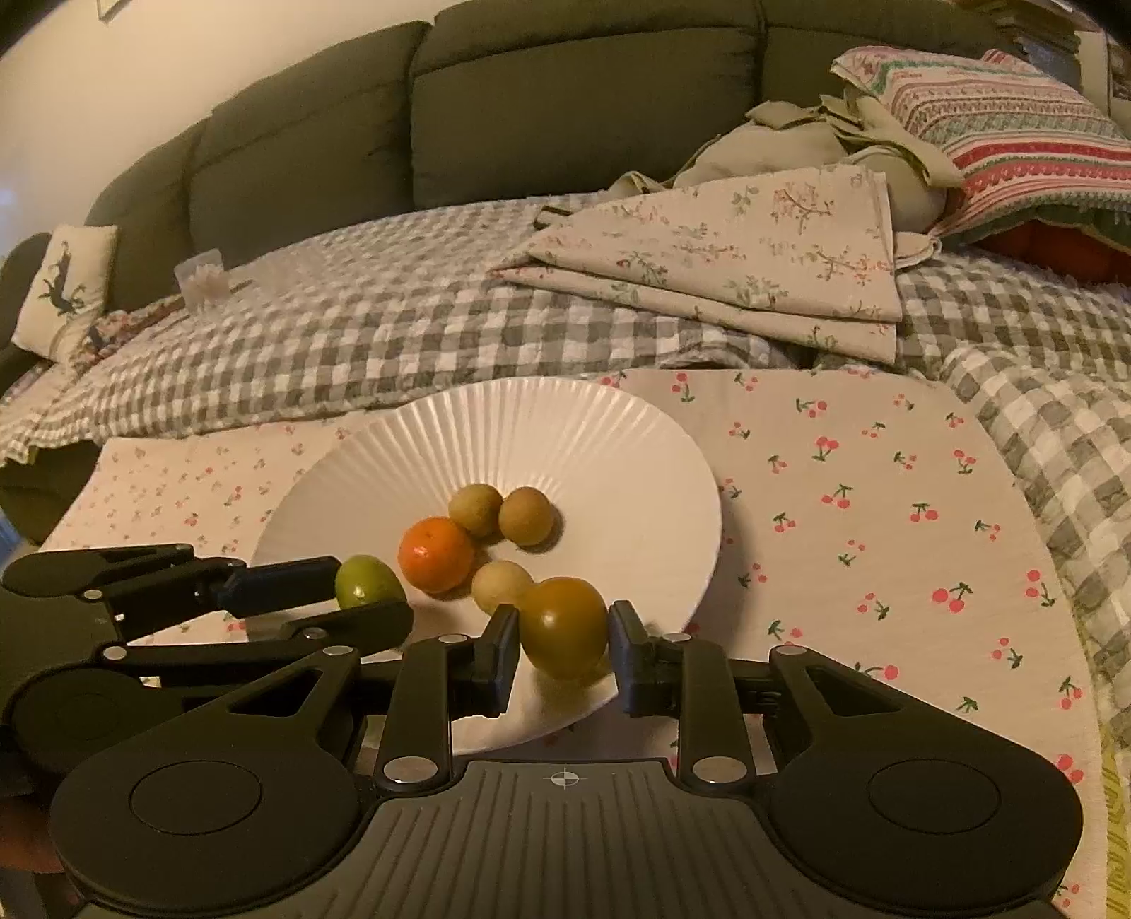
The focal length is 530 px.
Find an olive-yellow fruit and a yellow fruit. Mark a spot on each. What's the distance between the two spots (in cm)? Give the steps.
Olive-yellow fruit: pixel (528, 514), depth ~ 23.9 cm
Yellow fruit: pixel (473, 505), depth ~ 24.8 cm
Gap in the image plane ~ 2.7 cm
Depth gap = 24.8 - 23.9 = 0.9 cm
Total distance = sqrt(gap in the image plane**2 + depth gap**2) = sqrt(2.7**2 + 0.9**2) = 2.8 cm
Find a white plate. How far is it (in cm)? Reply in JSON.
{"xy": [634, 493], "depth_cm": 23.7}
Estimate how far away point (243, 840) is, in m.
0.038
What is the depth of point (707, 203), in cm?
42.9
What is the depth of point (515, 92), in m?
0.661
